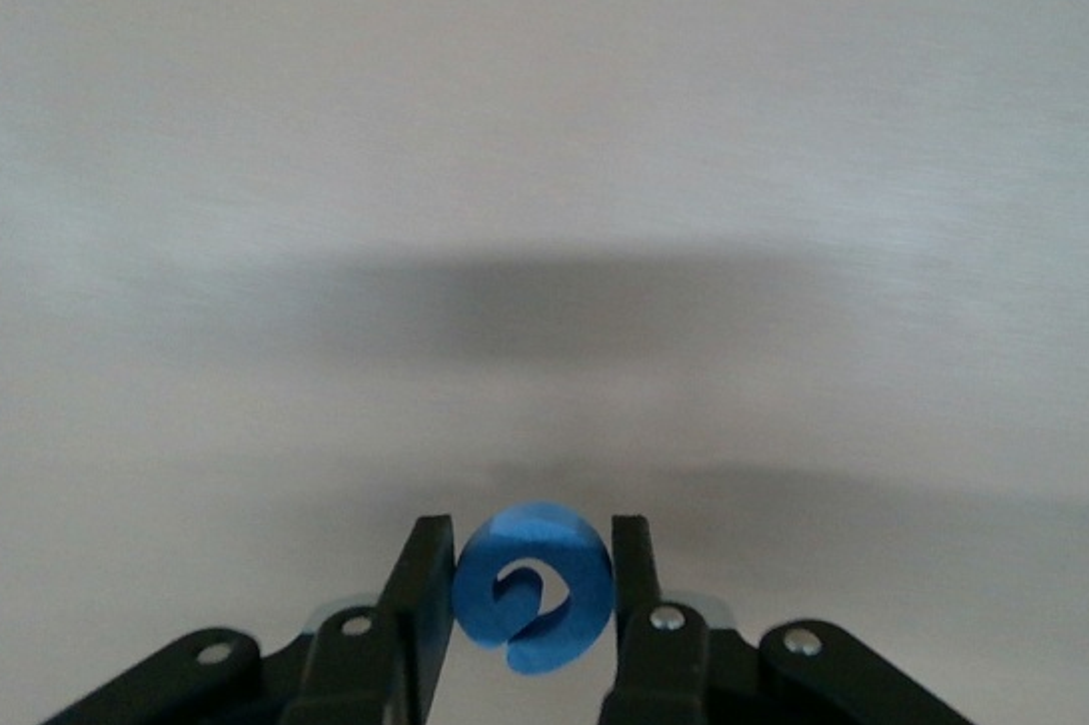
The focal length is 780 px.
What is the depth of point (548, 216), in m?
0.20
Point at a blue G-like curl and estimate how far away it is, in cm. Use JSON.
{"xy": [494, 608], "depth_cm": 14.1}
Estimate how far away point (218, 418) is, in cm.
22.3
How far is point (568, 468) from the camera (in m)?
0.20
